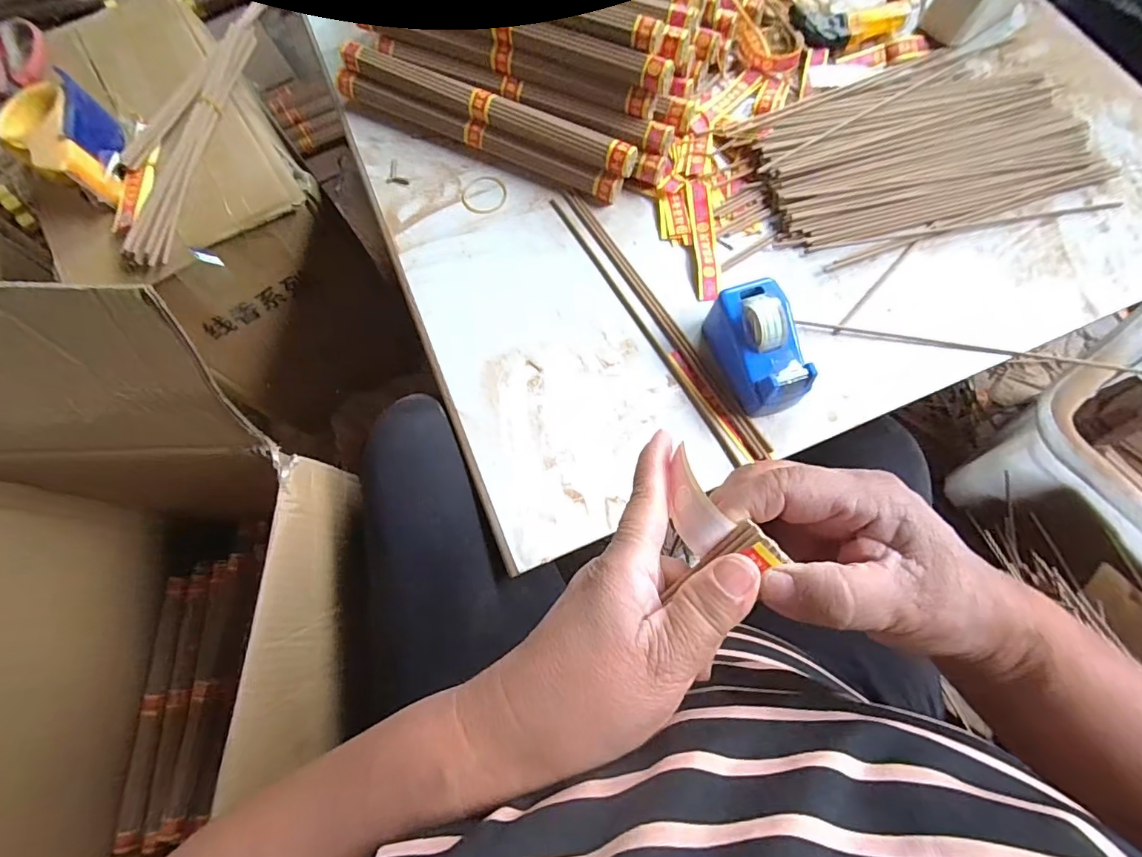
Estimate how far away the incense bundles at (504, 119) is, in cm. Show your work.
Endpoints: (342, 62), (626, 178)
Physical size ≈ 30.5 cm
Apparent size = √((626 - 342)² + (178 - 62)²) = 307 px
Focal length ≈ 500 px
Distance = focal length · physical size / apparent size = 500 · 30.5 / 307 = 49.7 cm
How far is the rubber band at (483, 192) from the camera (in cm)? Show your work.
Endpoints: (459, 195), (507, 195)
Physical size ≈ 4.8 cm
Apparent size = 507 - 459 = 48 px
Distance = focal length · physical size / apparent size = 500 · 4.8 / 48 = 50.0 cm
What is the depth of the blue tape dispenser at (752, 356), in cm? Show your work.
Endpoints: (733, 286), (783, 410)
Physical size ≈ 10.9 cm
Apparent size = √((783 - 733)² + (410 - 286)²) = 134 px
Distance = focal length · physical size / apparent size = 500 · 10.9 / 134 = 40.7 cm
